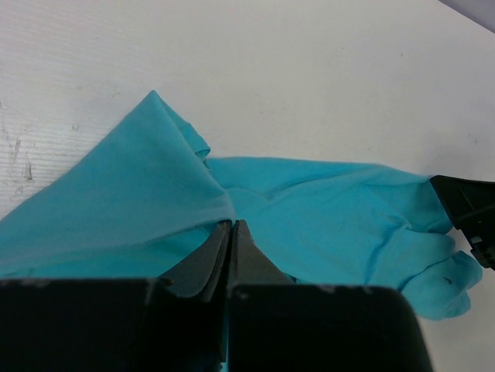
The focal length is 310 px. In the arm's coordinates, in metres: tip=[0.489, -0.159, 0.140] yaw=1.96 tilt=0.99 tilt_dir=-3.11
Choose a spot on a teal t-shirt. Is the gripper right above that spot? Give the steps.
Teal t-shirt: pixel (325, 218)
Spot straight below the gripper: (194, 215)
Error right in the picture ~ 0.157 m
Error up in the picture ~ -0.010 m
Picture right, in the arm's axes = (cos(yaw), sin(yaw)) = (cos(1.96), sin(1.96)) = (-0.379, 0.925)
Picture up, in the arm's axes = (-sin(yaw), cos(yaw)) = (-0.925, -0.379)
Move = error right * picture right + error up * picture up = 0.157 * (-0.379, 0.925) + (-0.010) * (-0.925, -0.379) = (-0.050, 0.149) m
New position = tip + move = (0.489, -0.159) + (-0.050, 0.149) = (0.439, -0.010) m
Distance to move = sqrt((-0.050)**2 + 0.149**2) = 0.157 m
Lined up (within 0.02 m)? 0.157 >= 0.02, so no
